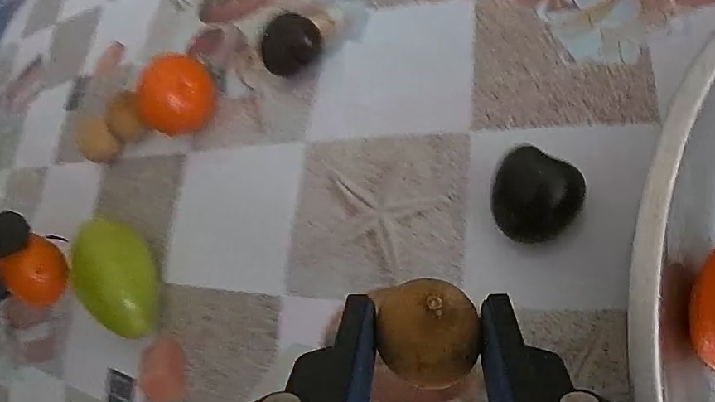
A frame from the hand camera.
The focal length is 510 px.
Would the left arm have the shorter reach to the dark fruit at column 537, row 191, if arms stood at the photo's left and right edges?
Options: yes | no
no
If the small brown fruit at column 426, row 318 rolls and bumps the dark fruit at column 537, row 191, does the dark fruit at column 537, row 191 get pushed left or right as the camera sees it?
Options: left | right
right
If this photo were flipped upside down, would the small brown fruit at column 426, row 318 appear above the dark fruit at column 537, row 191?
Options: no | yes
yes
